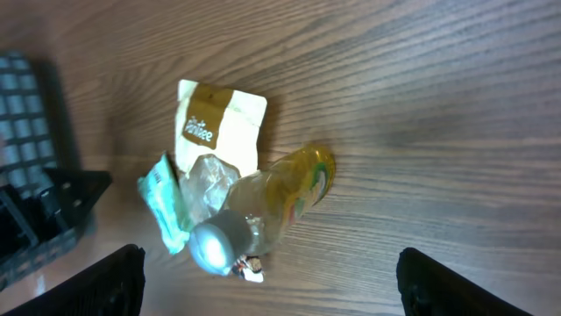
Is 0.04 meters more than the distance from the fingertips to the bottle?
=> No
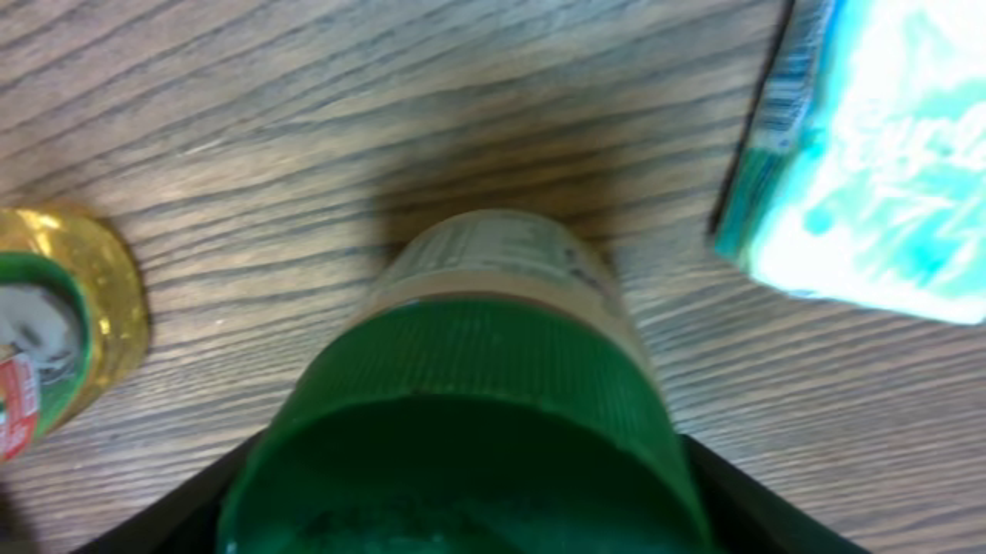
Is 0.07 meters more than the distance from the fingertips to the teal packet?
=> No
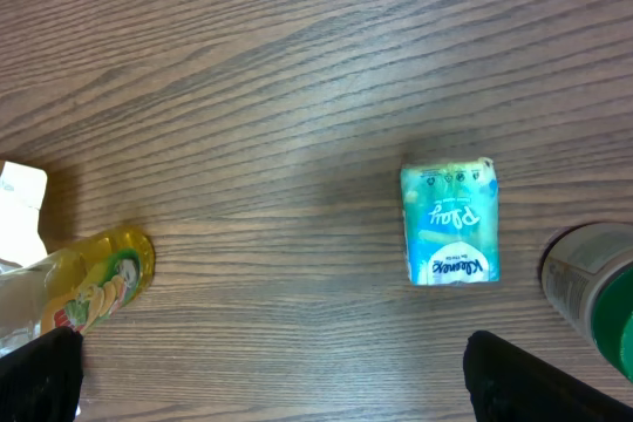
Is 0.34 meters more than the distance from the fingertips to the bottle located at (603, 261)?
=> Yes
